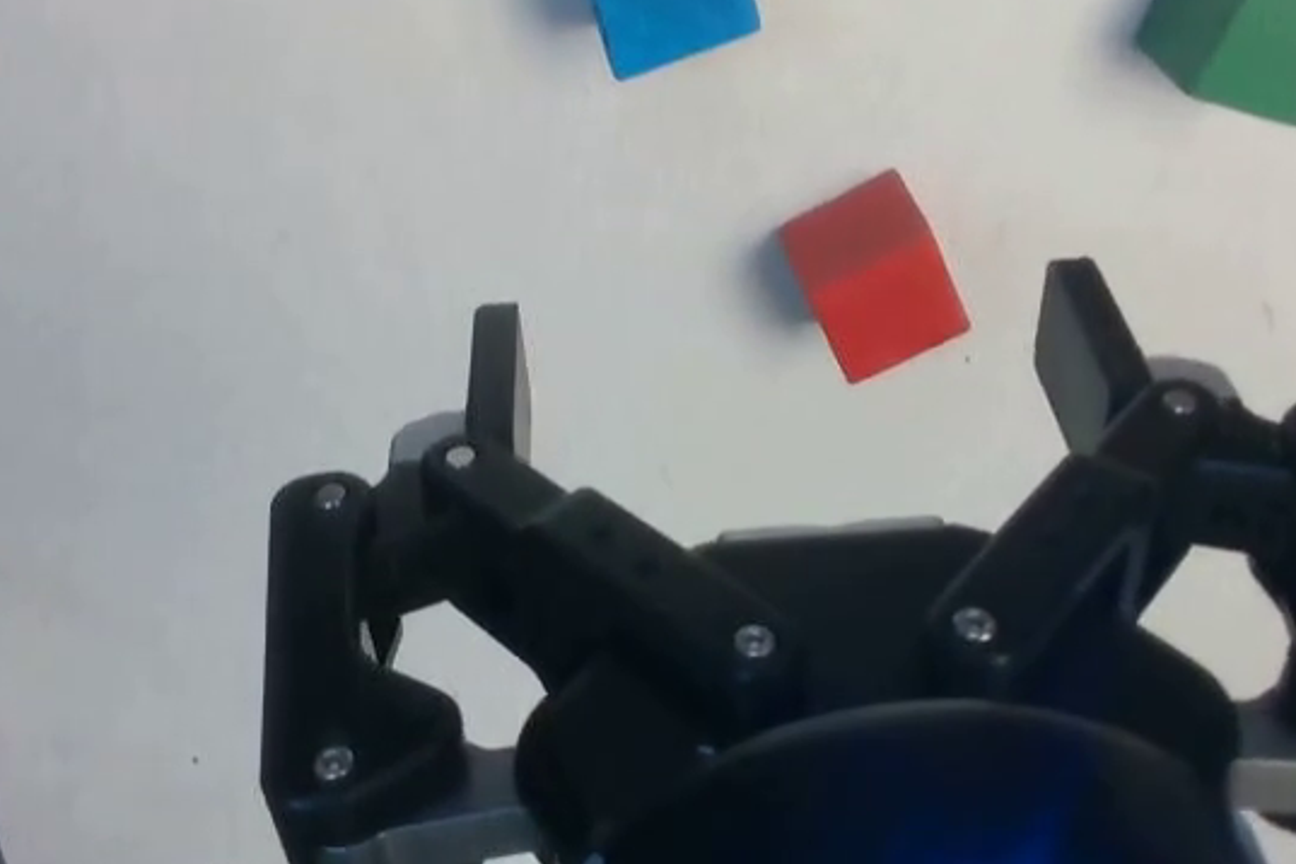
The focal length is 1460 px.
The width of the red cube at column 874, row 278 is 5.1 cm.
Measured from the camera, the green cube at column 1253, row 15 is 48.3 cm away.
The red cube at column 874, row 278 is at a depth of 52.9 cm.
